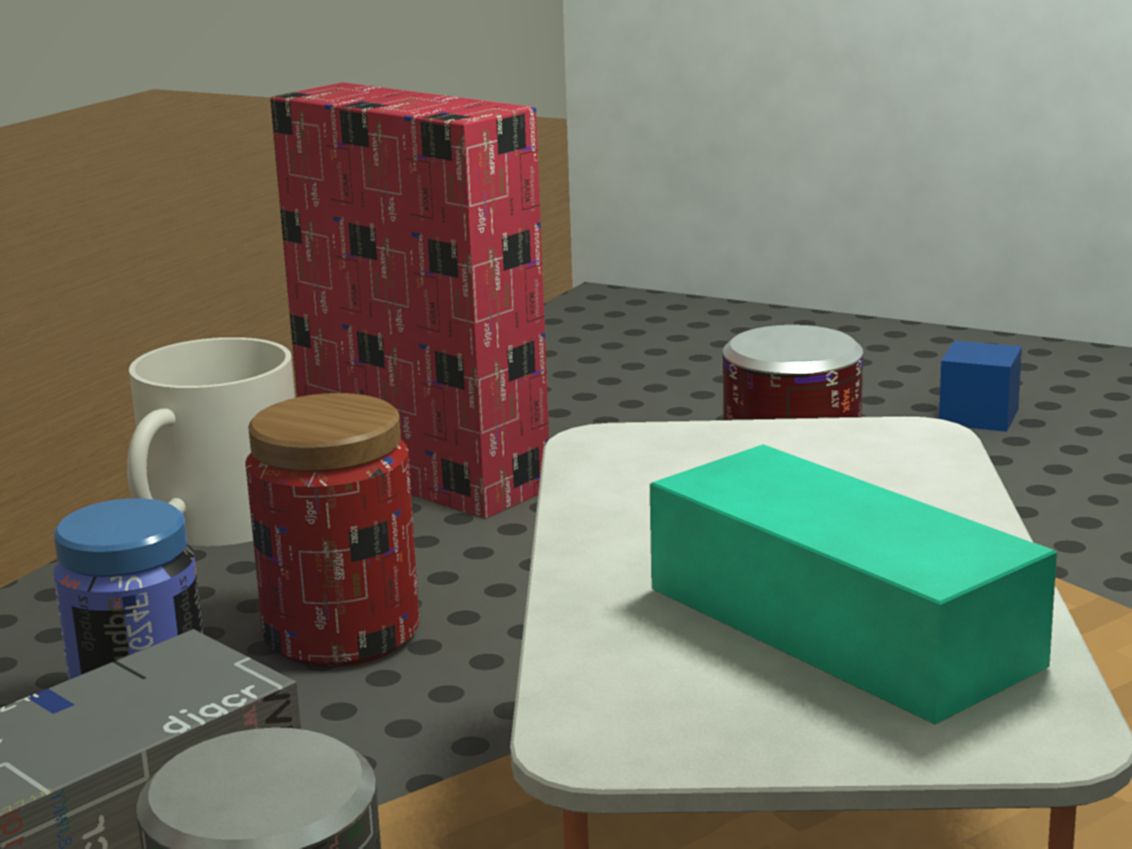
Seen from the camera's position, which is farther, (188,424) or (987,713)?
(188,424)

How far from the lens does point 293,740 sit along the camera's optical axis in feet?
1.952

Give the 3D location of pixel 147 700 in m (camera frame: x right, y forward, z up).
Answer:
(-0.162, 0.710, -0.107)

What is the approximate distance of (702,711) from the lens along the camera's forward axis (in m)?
0.552

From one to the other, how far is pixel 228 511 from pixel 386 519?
0.608ft

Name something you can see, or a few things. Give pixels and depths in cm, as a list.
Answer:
- box [421,276]: 102.2 cm
- mug [203,428]: 99.8 cm

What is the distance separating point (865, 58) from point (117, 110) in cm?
538.8

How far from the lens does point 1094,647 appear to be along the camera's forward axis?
0.871 meters

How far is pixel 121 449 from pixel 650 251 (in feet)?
6.347

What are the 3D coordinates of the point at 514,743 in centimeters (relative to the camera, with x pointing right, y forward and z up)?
(-1.5, 53.8, -9.4)

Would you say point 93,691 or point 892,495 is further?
point 93,691

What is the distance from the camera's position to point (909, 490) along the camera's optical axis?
0.710 meters

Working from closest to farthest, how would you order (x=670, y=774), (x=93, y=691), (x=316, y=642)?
1. (x=670, y=774)
2. (x=93, y=691)
3. (x=316, y=642)

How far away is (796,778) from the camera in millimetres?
515

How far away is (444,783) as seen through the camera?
0.776 metres

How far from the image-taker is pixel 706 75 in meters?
1.392

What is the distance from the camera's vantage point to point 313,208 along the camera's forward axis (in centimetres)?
106.7

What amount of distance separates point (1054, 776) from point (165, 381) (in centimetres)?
67.5
